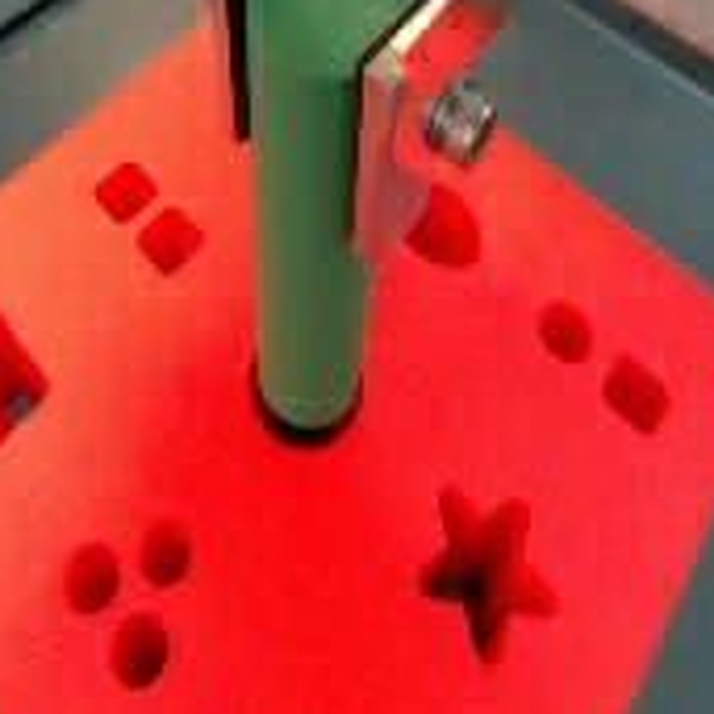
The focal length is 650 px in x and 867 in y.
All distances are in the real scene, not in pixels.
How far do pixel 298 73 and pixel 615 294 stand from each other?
15.3 cm

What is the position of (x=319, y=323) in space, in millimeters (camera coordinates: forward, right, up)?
(161, -9, 6)

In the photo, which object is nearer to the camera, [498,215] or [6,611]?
[6,611]

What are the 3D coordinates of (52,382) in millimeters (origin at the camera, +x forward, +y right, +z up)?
(192, -93, -6)

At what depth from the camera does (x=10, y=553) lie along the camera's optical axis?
6.70 inches

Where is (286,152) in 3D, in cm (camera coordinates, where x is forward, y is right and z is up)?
(12.8, -1.4, 3.1)

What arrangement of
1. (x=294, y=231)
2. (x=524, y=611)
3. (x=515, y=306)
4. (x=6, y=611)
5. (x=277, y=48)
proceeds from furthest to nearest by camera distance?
(x=515, y=306) > (x=524, y=611) > (x=6, y=611) > (x=294, y=231) > (x=277, y=48)

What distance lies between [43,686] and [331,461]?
0.088m

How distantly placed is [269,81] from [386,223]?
0.031 m

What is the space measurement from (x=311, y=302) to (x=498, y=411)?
0.254ft

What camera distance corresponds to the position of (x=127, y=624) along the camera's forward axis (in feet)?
0.554

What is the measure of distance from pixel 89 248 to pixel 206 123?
60 millimetres

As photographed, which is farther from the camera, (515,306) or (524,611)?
(515,306)

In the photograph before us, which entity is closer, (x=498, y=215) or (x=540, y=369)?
(x=540, y=369)

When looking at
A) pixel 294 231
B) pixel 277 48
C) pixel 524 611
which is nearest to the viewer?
pixel 277 48

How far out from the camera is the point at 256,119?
5.15 inches

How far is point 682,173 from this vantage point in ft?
1.084

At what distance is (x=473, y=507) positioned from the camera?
0.635ft

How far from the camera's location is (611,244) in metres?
0.239

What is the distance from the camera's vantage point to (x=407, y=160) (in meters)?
0.117

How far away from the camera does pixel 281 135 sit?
0.411 feet

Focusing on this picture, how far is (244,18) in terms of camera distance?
0.420 feet

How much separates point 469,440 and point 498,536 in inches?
0.92
